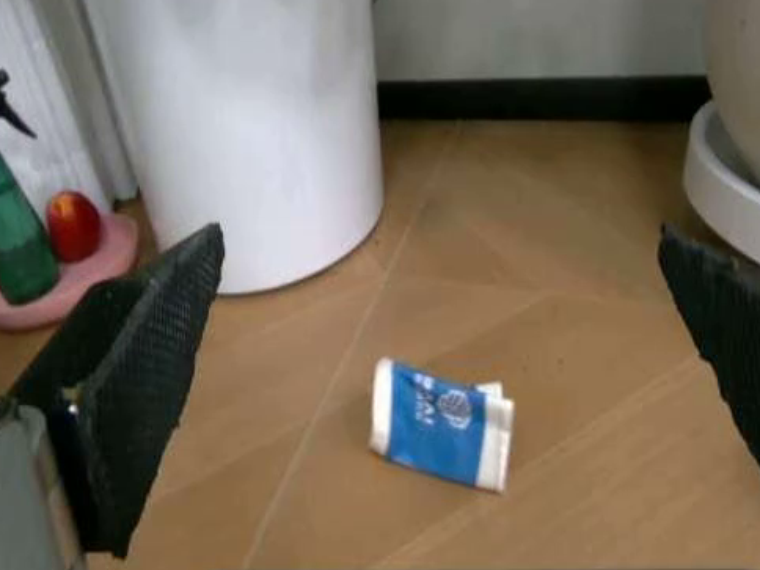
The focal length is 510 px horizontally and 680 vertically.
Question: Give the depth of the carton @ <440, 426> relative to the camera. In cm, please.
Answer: 42 cm

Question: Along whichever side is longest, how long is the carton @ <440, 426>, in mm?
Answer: 115 mm

